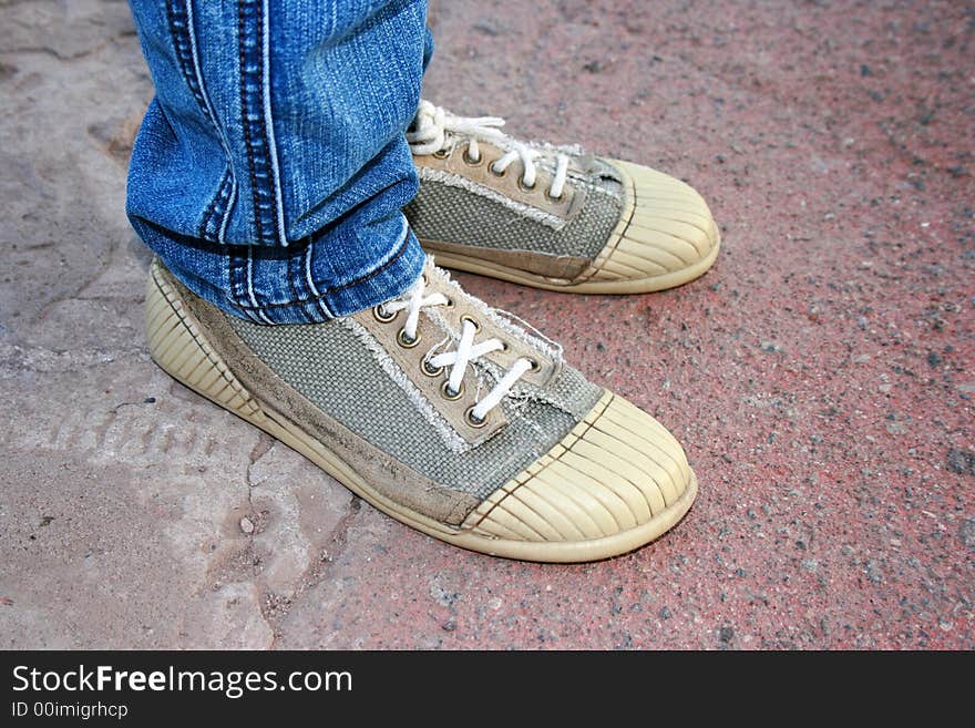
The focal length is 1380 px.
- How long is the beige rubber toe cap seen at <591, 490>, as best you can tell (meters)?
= 0.100
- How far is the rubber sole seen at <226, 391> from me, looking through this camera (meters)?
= 0.656
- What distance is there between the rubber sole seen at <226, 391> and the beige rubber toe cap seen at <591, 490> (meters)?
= 0.183
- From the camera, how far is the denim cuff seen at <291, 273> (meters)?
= 0.590
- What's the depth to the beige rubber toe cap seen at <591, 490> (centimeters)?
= 59.9
